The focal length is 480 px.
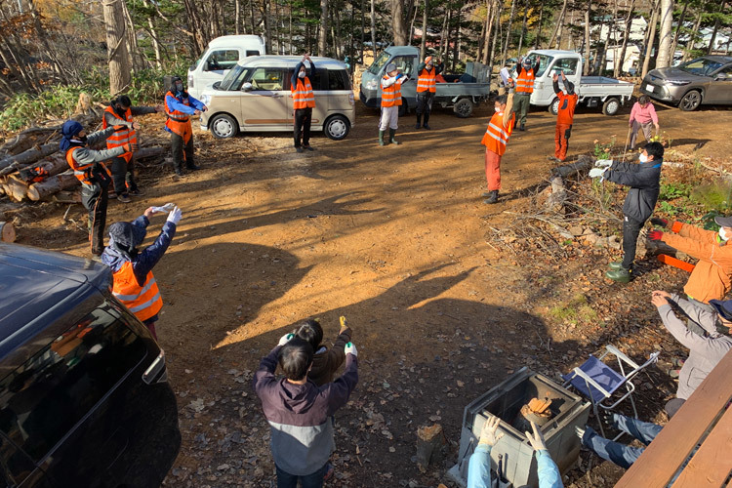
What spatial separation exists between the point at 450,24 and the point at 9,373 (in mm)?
24866

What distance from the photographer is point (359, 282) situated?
639 centimetres

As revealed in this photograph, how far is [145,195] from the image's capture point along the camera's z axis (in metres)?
8.79

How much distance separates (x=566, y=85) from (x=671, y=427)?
933cm

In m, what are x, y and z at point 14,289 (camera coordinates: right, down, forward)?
(-1.92, 0.25, 2.61)

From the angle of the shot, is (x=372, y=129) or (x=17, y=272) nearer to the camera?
(x=17, y=272)

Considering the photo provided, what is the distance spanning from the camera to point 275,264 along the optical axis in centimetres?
680

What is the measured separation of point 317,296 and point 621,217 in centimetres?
547

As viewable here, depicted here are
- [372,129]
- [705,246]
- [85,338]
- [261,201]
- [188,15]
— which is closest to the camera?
[85,338]

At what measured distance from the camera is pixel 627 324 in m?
5.80

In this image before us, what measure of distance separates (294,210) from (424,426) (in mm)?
4967

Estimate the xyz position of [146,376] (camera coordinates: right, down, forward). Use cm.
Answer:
(-134, 81, 293)

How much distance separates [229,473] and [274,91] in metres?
9.39

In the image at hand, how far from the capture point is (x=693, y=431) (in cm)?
203

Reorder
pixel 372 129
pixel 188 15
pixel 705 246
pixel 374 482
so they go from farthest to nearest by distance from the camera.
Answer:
pixel 188 15 > pixel 372 129 > pixel 705 246 > pixel 374 482

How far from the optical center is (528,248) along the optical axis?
7.25 m

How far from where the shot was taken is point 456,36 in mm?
23766

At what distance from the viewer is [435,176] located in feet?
33.0

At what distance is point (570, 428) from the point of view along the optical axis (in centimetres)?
353

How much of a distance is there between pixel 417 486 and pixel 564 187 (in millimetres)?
6534

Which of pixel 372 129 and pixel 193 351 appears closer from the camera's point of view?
pixel 193 351

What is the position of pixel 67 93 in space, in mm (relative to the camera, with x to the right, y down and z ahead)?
(-8247, -4171, 13227)

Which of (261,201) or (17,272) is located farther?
(261,201)
